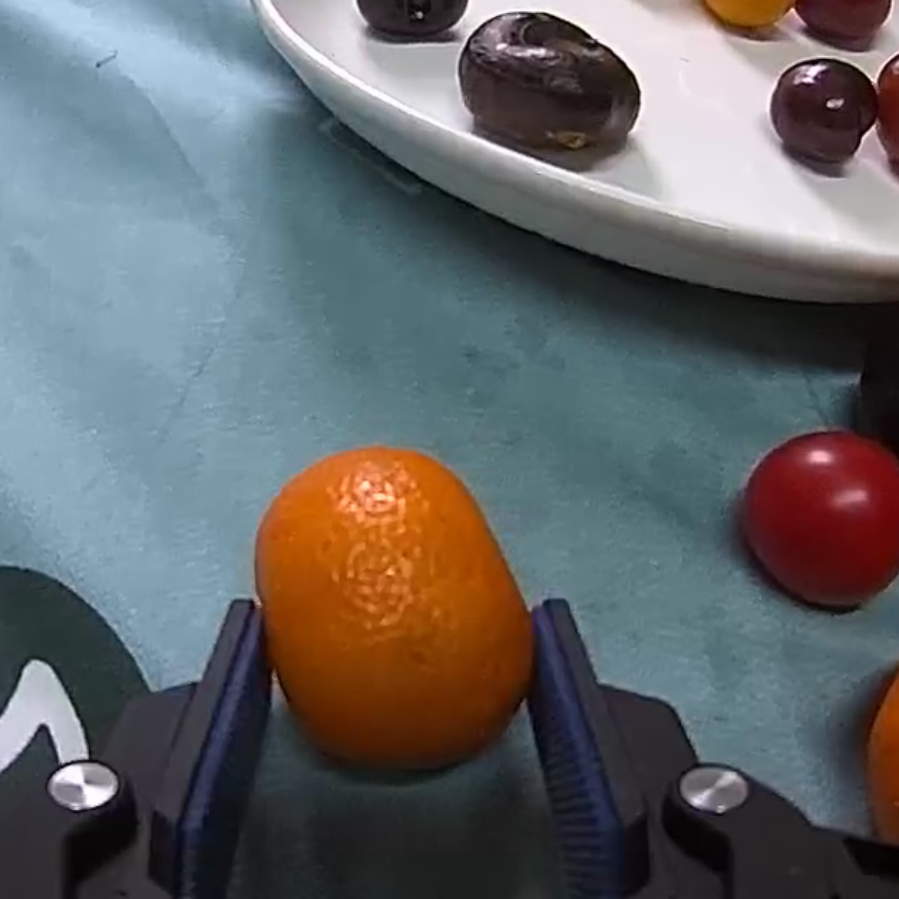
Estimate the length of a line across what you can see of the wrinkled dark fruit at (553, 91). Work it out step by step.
Real size ≈ 4.5 cm
Edges: (462, 51), (633, 126)
Size in the image = √((633 − 462)² + (126 − 51)²) = 187 px
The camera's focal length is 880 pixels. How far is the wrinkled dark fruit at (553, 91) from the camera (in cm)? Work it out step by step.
Distance from the camera = focal length × real size ÷ size in the image = 880 × 4.5 ÷ 187 = 21.2 cm
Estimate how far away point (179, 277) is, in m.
0.19
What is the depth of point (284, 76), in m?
0.25
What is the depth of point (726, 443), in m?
0.17
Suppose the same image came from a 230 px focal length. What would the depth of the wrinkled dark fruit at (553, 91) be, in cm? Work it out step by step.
Distance from the camera = focal length × real size ÷ size in the image = 230 × 4.5 ÷ 187 = 5.5 cm
